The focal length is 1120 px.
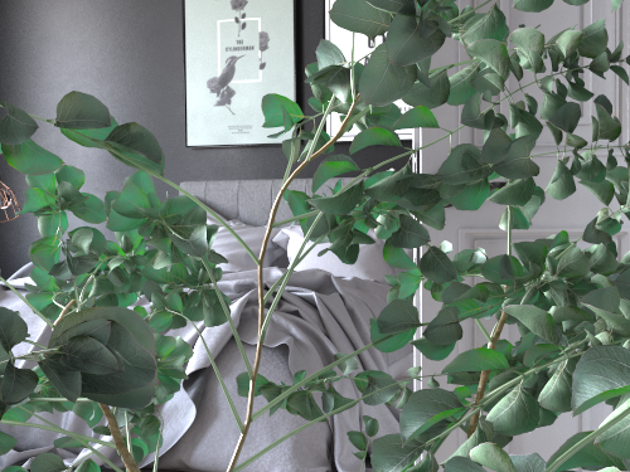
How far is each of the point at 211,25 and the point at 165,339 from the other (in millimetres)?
6578

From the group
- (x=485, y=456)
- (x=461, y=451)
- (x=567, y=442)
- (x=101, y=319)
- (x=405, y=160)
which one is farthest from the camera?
(x=405, y=160)

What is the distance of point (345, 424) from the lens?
416 centimetres

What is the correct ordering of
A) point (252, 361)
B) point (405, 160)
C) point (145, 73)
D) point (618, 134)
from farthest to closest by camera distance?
point (145, 73) > point (405, 160) > point (252, 361) > point (618, 134)

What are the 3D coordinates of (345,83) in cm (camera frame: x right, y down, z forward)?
(2, -8, 63)

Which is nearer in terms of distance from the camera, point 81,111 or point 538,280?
point 81,111

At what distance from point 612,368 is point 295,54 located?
692 cm

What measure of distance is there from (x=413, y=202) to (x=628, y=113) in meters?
1.85

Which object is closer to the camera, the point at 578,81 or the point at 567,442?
the point at 567,442

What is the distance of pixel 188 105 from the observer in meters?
7.47

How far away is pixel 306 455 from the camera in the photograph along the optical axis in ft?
13.2

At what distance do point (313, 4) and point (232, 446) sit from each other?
3.83 m

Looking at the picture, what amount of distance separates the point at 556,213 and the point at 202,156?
17.3ft

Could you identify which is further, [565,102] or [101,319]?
[565,102]

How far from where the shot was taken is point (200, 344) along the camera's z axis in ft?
14.2

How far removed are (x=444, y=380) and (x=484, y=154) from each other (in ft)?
6.03

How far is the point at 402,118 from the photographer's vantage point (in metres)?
0.65

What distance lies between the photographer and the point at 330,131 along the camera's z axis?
7106 mm

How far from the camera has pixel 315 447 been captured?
13.3 feet

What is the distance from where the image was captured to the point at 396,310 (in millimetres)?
725

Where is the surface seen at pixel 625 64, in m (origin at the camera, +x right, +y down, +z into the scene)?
(0.67, -0.37, 2.40)

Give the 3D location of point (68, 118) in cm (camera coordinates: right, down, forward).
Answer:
(-14, -7, 67)

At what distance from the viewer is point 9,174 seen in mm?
8031
